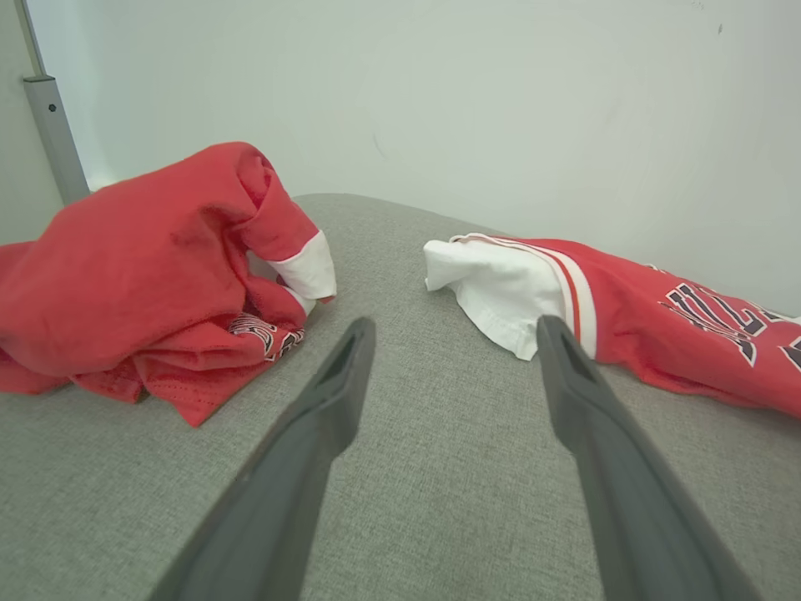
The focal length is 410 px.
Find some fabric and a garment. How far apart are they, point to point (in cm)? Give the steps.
Fabric: at (70, 478), depth: about 17.2 cm
Garment: at (122, 305), depth: about 16.1 cm
Gap across the image: about 8.5 cm
Depth gap = 17.2 - 16.1 = 1.1 cm
Total distance = sqrt(gap across the image^2 + depth gap^2) = sqrt(8.5^2 + 1.1^2) = 8.6 cm
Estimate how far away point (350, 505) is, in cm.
18.3
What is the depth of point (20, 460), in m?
0.176
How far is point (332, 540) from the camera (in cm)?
17.1
